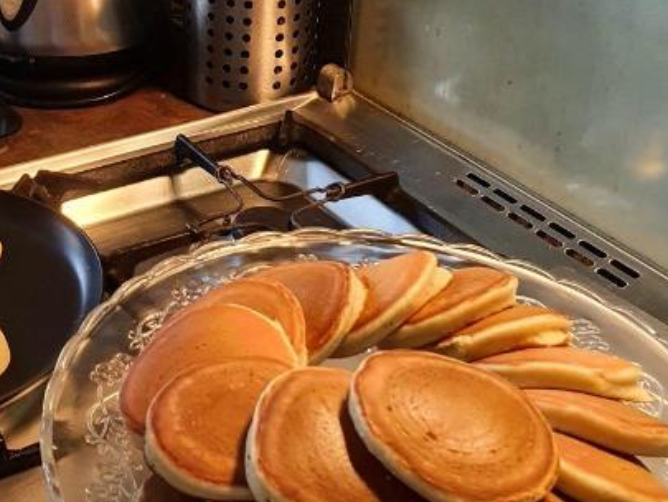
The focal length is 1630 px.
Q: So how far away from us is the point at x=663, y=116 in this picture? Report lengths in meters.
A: Maybe 0.931 m.
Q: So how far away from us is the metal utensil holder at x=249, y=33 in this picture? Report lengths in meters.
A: Maybe 1.105 m.
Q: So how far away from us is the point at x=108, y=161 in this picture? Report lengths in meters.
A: Maybe 1.052 m.
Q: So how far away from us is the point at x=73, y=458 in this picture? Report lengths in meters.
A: Maybe 0.746 m.
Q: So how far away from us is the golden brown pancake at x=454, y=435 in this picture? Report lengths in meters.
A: Maybe 0.677 m.
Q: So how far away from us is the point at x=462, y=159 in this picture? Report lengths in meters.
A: Maybe 1.061 m.
